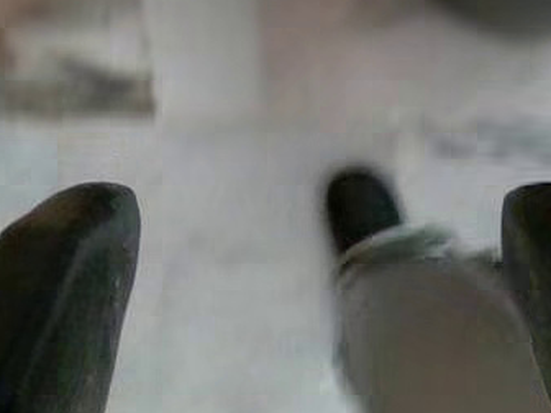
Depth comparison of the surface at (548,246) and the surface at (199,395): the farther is the surface at (199,395).
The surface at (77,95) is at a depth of 66.2 centimeters.
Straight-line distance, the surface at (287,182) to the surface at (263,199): 2.9 centimeters.
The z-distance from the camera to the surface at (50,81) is 66.4 centimeters.
